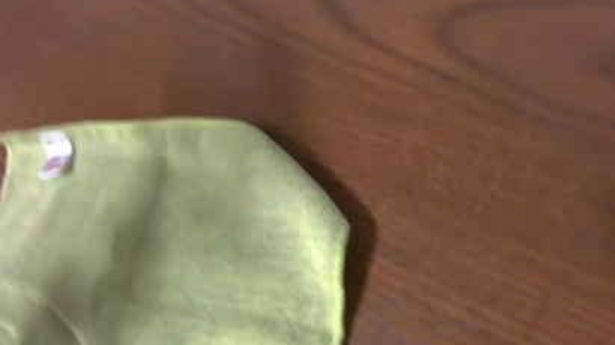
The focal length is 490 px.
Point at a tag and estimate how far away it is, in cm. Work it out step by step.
Pixel: (57, 147)
Opposite edges: (55, 177), (57, 132)
Span in the image = sqrt((57 - 55)^2 + (177 - 132)^2) = 45 px
Real span: about 3.5 cm
Depth = focal length * real span / span in the image = 490 * 3.5 / 45 = 38.1 cm
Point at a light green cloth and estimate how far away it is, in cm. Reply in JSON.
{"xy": [154, 281], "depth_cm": 31.7}
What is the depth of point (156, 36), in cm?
39.7
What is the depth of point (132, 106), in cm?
37.8
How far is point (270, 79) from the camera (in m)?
0.34
